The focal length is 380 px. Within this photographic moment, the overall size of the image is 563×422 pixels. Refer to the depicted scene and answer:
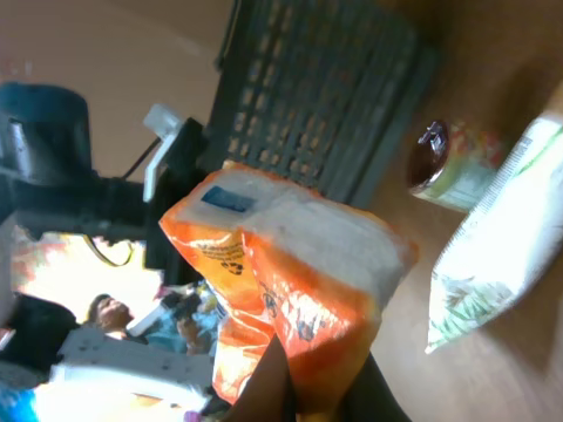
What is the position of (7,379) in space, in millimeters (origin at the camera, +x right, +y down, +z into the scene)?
(-322, 199, 478)

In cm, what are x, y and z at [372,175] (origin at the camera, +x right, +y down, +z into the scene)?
(14.8, -5.8, 60.7)

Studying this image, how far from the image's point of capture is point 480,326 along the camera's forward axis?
0.971 feet

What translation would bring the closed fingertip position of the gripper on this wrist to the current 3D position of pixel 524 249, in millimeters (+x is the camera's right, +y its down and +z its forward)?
(156, -9, 147)

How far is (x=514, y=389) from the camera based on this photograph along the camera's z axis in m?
0.249

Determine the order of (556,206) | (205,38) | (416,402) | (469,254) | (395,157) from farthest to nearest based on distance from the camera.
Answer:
(205,38), (395,157), (416,402), (469,254), (556,206)

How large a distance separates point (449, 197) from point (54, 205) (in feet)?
1.088

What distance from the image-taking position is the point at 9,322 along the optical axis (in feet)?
1.578

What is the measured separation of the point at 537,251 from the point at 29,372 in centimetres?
54.7

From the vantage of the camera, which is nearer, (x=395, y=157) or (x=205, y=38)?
(x=395, y=157)

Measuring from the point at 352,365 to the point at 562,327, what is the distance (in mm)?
233

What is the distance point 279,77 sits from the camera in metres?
0.498

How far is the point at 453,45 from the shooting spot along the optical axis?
48.6 centimetres

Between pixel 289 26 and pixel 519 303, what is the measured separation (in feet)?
1.288

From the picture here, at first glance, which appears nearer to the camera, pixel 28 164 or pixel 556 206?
pixel 556 206

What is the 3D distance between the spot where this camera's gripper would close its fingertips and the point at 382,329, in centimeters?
38.9

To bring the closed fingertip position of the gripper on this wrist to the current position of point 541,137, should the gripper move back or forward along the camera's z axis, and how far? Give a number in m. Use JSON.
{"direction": "forward", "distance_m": 0.132}

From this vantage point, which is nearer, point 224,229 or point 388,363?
point 224,229

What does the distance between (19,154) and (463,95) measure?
0.439 meters

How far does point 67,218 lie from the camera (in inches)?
13.76

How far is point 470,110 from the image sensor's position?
15.79 inches

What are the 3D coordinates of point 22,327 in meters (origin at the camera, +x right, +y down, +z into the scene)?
(-0.316, 0.144, 0.494)

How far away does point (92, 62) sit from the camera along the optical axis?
1017 millimetres

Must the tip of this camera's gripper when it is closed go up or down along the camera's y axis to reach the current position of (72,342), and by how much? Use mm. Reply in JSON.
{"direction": "down", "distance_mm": 135}

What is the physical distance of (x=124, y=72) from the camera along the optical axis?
1028 millimetres

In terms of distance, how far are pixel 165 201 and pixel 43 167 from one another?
0.313ft

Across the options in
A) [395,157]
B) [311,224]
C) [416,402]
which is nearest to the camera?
[311,224]
